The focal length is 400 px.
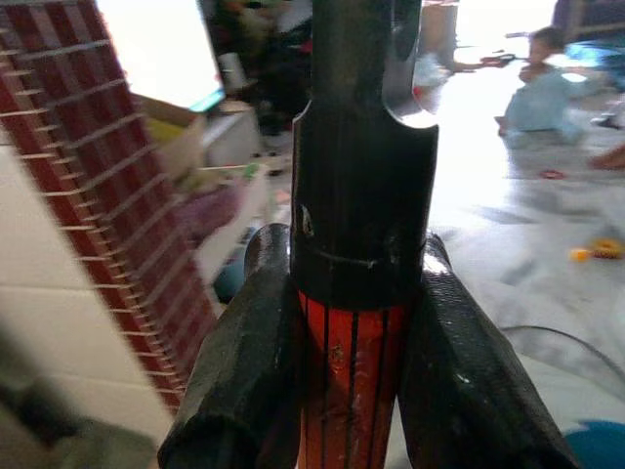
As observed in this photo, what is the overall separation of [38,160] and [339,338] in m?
0.497

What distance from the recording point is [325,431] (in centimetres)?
7.9

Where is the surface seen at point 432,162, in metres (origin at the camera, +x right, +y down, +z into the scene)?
(0.018, -0.011, 0.060)

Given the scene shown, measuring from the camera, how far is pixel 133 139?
1.782 feet

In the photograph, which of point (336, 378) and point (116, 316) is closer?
point (336, 378)

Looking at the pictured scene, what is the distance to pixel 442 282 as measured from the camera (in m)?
0.070

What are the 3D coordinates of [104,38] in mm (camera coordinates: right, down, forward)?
(-262, -241, 496)

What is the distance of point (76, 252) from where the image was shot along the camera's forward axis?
0.516 m

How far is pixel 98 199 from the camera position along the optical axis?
482mm

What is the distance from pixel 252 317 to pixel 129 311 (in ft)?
1.866

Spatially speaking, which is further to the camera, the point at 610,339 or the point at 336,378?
the point at 610,339

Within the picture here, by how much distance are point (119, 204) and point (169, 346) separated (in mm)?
240

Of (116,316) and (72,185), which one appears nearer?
(72,185)

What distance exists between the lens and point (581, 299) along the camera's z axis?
3.285ft

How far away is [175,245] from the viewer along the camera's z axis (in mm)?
638

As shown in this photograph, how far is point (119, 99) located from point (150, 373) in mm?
434

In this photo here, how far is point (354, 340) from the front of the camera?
0.220 ft

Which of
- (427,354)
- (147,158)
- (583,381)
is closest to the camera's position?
(427,354)

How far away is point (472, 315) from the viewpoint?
0.064m

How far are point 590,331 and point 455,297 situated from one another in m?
1.084

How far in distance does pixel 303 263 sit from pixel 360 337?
0.052 ft

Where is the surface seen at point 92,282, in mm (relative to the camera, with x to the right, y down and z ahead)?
(-305, 70, 545)

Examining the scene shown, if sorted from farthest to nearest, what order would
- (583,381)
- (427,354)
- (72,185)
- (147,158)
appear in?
(583,381) > (147,158) > (72,185) > (427,354)
